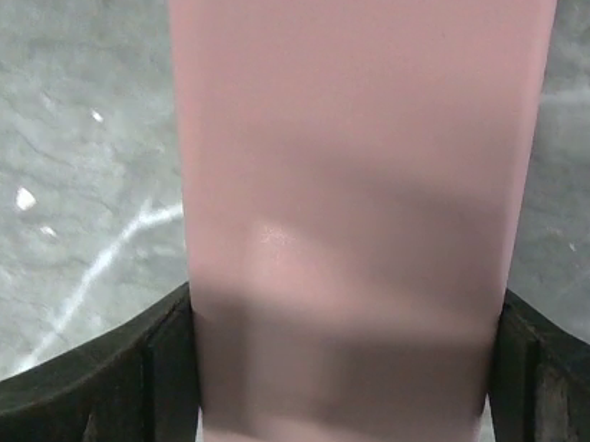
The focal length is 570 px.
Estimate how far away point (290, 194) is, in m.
0.11
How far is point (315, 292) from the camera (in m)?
0.12
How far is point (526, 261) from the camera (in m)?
0.15
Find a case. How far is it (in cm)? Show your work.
Location: (365, 149)
Opposite edges: (184, 207), (520, 207)
Apparent size = 520 - 184 = 336 px
Physical size: about 6.8 cm
Distance from the camera = focal length * physical size / apparent size = 570 * 6.8 / 336 = 11.5 cm
